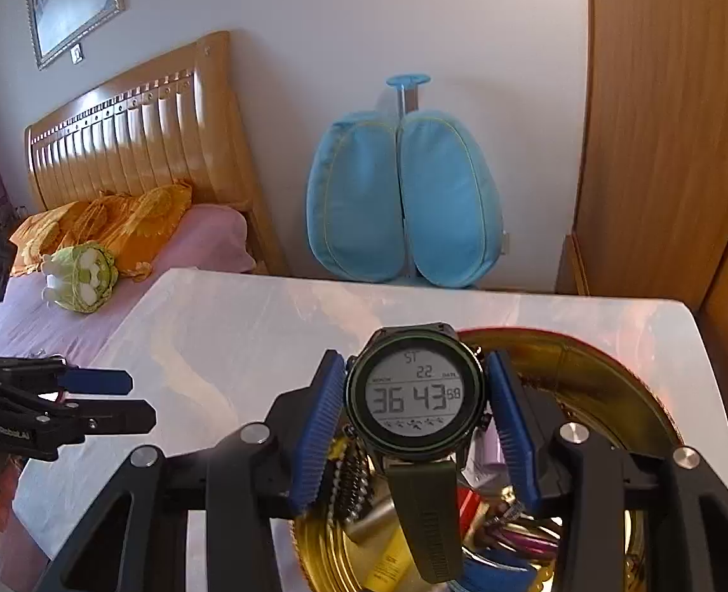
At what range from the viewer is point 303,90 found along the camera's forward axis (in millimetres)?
1054

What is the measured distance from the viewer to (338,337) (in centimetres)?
43.6

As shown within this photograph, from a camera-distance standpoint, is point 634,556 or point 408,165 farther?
point 408,165

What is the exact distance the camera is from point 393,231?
868mm

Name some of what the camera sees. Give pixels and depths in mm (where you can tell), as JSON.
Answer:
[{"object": "pink sheet", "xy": [65, 320]}, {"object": "tin", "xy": [636, 383], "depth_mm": 230}, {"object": "green plush", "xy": [80, 278]}, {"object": "digital watch", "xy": [417, 394], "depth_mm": 115}]

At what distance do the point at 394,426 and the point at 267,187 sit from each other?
1353mm

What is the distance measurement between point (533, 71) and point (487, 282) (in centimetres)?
76.4

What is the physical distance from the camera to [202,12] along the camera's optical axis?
936mm

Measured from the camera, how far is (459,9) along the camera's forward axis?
0.78 meters

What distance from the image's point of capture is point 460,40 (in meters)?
0.83

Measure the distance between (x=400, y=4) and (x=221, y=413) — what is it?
1.00m

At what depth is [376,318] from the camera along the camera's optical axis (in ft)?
1.47

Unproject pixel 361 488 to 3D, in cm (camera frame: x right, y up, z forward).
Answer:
(-0.6, -14.7, 27.1)

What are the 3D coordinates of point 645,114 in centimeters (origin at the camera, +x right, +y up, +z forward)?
(46.4, 29.9, 47.1)

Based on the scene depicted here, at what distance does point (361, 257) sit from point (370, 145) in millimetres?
255

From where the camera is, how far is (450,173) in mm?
751

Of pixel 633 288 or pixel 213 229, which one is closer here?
pixel 633 288

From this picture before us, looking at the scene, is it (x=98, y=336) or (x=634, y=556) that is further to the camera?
(x=98, y=336)
